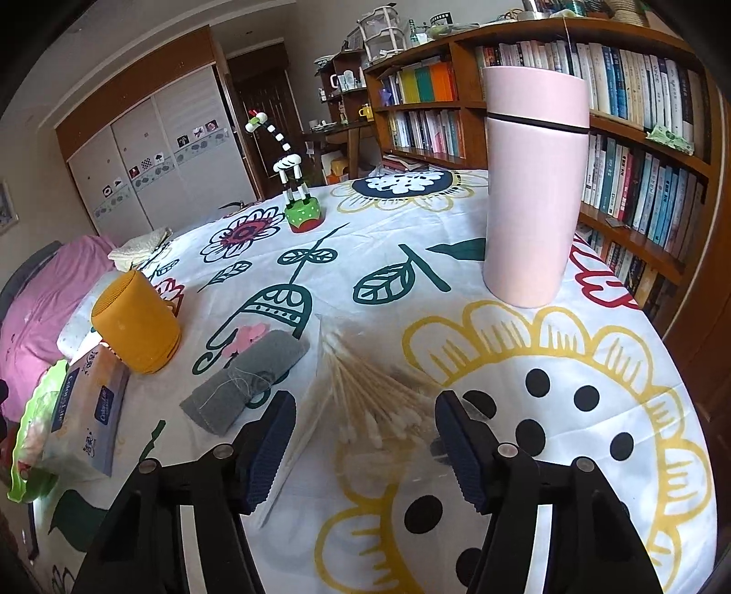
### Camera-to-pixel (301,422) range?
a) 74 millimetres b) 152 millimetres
b

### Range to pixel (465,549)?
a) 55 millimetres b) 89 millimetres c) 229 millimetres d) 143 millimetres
b

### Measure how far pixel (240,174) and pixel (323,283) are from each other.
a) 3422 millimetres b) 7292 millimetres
a

